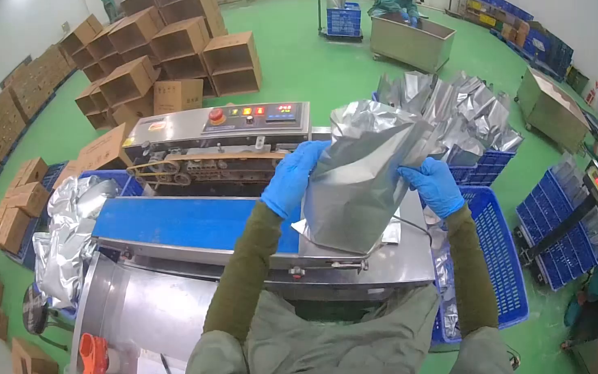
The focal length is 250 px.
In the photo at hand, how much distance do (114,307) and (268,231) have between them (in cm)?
69.7

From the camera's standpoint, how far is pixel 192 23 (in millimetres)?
1737

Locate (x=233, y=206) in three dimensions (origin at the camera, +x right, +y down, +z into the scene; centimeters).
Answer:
(-17.2, 5.0, 64.2)

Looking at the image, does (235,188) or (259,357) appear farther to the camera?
(235,188)

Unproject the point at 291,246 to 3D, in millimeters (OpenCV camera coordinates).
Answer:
(-16, 126, 526)

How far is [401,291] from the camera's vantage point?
686 mm

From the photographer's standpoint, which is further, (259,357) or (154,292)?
(154,292)

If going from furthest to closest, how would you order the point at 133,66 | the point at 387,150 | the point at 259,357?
1. the point at 133,66
2. the point at 259,357
3. the point at 387,150

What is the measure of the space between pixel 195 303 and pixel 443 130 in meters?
1.18

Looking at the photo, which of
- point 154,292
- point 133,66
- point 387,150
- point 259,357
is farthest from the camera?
point 133,66

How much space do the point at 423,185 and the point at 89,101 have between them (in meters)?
3.27

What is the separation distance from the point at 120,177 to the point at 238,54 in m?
1.50

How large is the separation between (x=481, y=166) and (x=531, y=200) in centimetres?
39.8

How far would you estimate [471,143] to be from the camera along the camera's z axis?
1.00m

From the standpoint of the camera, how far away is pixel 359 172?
36.9 cm

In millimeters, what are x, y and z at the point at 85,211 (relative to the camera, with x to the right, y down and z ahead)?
(-801, 70, 677)

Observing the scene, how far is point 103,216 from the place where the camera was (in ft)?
2.02

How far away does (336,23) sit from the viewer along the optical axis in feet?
10.10

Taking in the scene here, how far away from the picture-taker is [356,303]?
3.249 feet

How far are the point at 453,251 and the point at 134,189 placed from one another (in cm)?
104.8

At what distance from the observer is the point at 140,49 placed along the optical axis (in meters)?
1.73

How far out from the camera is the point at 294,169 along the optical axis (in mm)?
358

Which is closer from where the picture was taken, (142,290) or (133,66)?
(142,290)
